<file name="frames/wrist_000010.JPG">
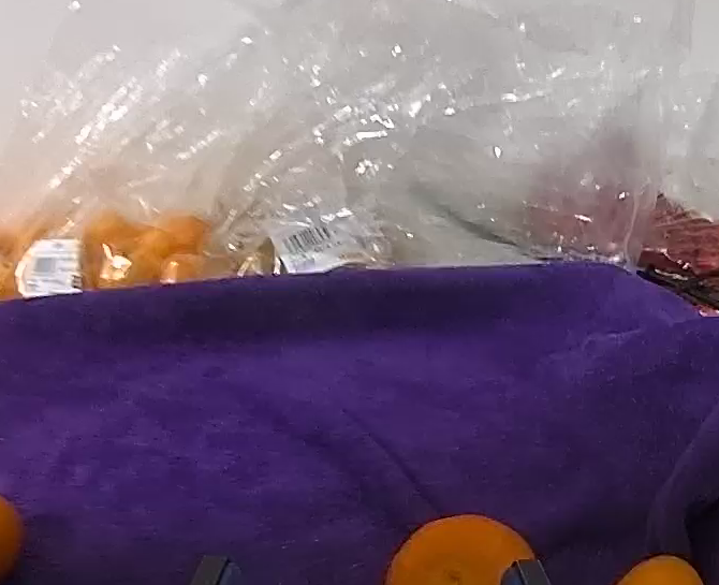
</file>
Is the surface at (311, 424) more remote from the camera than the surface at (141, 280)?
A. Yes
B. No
B.
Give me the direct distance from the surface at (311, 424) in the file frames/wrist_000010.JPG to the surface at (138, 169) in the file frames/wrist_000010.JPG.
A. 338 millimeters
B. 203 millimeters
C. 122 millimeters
B.
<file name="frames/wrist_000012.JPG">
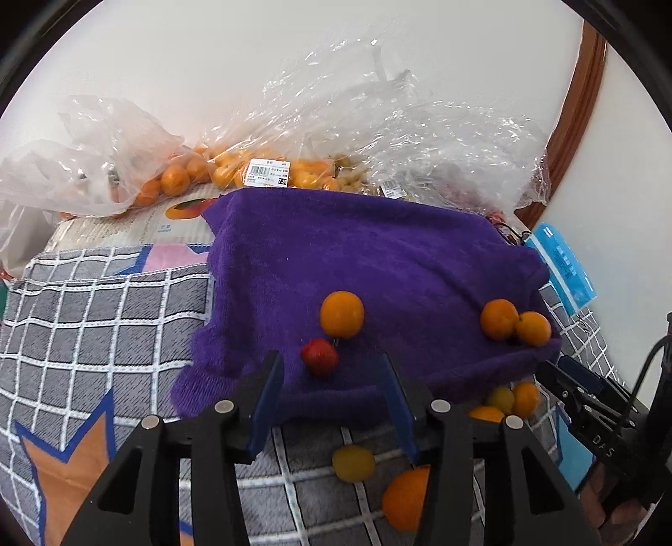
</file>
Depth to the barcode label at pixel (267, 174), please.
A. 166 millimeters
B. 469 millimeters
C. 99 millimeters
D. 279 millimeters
D.
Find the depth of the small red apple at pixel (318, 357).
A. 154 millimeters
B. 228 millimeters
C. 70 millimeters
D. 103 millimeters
A.
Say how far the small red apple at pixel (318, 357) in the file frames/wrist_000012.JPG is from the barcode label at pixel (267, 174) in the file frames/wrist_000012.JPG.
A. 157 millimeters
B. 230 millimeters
B.
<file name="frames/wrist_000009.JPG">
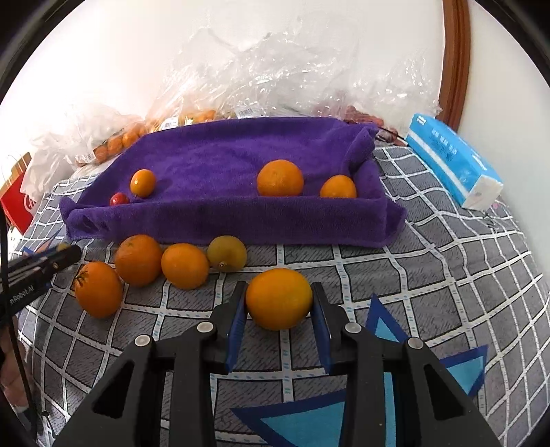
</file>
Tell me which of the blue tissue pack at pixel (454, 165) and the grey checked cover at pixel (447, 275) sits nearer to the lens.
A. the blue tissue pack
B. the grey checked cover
B.
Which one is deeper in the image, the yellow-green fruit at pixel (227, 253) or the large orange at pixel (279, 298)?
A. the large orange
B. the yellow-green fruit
B.
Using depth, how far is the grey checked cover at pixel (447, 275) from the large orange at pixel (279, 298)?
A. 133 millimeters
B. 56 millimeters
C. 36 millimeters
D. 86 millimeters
A.
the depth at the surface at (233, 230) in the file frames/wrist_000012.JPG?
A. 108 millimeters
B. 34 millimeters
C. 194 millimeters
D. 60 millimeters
C.
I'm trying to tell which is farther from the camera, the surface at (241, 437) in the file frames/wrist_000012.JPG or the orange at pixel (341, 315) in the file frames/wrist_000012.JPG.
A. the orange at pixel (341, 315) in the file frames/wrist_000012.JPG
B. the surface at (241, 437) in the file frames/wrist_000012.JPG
A.
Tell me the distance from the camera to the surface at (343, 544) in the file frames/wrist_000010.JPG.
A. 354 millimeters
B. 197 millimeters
B.
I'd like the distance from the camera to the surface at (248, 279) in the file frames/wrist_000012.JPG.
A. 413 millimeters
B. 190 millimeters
B.
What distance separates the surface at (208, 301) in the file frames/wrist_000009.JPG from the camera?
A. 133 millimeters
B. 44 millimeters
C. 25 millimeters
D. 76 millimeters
A.
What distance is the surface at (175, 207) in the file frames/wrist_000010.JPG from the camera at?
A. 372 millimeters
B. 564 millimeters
A.
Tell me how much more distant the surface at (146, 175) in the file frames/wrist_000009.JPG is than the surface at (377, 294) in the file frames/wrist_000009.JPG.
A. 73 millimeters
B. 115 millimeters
A.
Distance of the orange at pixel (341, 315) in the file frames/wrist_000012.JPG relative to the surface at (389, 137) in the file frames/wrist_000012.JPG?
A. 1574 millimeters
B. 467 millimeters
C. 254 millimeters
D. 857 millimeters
C.
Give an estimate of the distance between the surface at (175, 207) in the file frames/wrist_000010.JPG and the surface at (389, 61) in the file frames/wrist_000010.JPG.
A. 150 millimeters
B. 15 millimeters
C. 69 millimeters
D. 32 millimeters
A.
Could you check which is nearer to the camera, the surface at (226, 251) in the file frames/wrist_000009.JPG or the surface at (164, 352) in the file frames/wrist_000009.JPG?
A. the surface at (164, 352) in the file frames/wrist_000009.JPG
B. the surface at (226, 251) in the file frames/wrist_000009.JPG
A.
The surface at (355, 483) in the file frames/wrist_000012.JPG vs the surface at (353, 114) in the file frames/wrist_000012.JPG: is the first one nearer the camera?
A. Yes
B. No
A.
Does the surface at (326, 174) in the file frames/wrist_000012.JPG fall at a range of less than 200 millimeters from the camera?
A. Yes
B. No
B.
